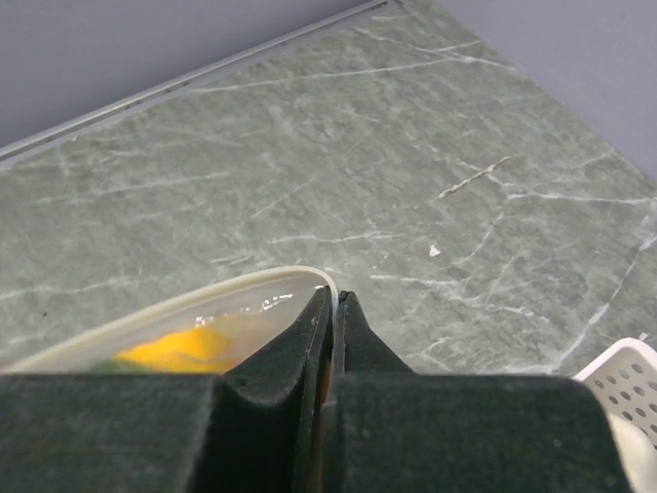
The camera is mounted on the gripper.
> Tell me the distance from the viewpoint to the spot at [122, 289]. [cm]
40.6 cm.
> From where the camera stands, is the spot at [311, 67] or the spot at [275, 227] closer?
The spot at [275, 227].
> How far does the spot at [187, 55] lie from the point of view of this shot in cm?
56.7 cm.
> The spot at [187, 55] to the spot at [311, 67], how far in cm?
15.8 cm.
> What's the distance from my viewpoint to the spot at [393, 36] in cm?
58.7 cm.
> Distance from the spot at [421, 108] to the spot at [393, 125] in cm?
4.6 cm.
